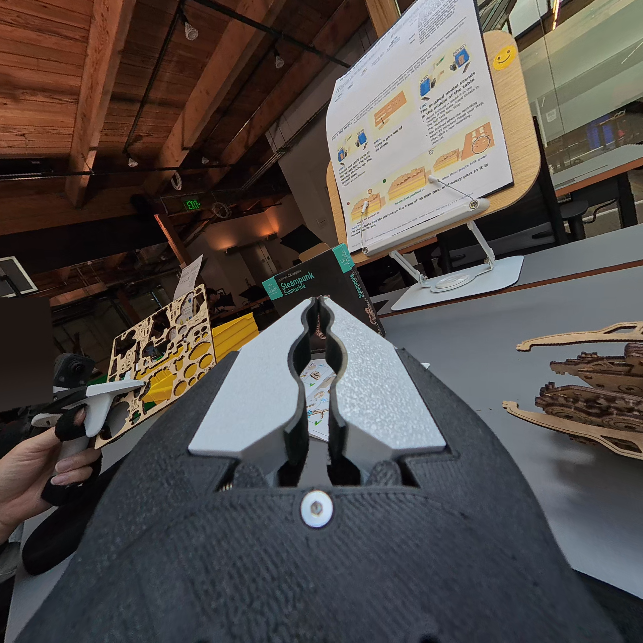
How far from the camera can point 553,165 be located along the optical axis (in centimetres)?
304.8

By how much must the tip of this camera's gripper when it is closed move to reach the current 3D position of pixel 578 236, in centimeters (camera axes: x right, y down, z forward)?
(108.4, -34.5, 98.2)

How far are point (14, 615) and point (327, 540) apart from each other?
1.408 feet

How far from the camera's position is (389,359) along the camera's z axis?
9.1 centimetres

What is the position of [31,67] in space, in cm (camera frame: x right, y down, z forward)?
(-258.4, -226.7, 240.5)

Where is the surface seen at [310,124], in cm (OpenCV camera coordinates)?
(-19.0, -344.1, 470.2)

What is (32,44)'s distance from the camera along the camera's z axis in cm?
225.0

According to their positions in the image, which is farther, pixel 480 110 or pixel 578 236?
pixel 578 236

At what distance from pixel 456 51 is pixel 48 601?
1.949ft

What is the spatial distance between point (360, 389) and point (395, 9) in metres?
3.219

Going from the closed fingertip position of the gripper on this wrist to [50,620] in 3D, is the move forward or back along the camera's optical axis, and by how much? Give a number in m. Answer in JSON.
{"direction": "back", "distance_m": 0.112}

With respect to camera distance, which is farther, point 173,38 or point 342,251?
point 173,38

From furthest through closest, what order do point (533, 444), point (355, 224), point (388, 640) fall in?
point (355, 224), point (533, 444), point (388, 640)

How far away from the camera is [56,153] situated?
3.448 meters

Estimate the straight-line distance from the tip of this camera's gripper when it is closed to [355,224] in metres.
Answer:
0.434

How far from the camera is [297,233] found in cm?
224.8

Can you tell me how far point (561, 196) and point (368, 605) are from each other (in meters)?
1.786

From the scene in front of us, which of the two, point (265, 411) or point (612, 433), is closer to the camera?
point (265, 411)

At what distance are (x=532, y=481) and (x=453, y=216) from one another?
355 mm

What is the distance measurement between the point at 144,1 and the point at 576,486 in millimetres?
3897

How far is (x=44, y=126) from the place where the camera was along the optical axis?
3.010 m

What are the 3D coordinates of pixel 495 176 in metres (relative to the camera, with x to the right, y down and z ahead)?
(0.238, -0.198, 0.369)

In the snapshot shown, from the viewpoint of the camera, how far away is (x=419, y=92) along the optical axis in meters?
0.424

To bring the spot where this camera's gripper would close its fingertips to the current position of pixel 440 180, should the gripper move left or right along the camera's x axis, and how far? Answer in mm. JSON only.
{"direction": "right", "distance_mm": 181}

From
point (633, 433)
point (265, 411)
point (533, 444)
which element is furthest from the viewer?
point (533, 444)

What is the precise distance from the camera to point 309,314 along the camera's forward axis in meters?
0.121

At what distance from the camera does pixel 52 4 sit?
2065mm
